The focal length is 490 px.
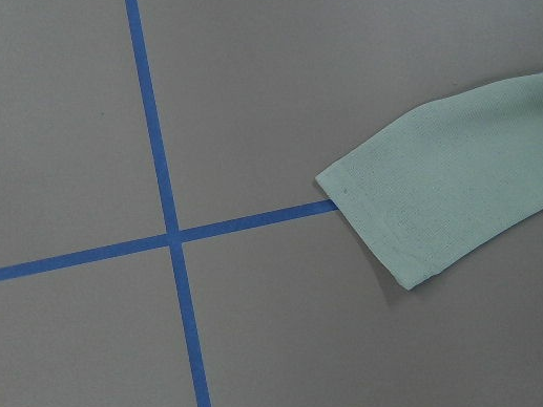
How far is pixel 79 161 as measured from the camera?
1.329ft

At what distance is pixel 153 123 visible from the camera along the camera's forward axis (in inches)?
16.11

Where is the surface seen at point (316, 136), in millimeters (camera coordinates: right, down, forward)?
(38, -56, 408)

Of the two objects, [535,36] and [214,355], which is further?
[535,36]

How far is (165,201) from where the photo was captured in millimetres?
402

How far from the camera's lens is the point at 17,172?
40.4cm

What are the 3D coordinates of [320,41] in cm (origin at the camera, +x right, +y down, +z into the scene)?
(4.3, -14.1, 41.8)

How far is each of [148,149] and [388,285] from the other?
0.740ft

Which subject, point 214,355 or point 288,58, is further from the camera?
point 288,58

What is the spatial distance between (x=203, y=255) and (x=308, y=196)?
98 millimetres

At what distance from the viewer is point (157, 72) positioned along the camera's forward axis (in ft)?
1.359

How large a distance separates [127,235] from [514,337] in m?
0.322

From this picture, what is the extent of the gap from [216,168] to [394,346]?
0.203 metres

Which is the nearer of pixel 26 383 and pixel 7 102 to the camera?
pixel 26 383

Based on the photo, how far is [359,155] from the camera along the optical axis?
40.5cm

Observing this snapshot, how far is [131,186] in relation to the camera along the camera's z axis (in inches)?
15.87

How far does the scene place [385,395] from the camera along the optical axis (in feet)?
1.262

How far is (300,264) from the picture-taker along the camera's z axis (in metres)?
0.396

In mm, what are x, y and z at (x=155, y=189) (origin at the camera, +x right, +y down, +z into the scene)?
(-94, -12, 403)

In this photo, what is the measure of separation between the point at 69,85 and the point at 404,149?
286mm

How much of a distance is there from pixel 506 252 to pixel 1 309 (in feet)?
1.334
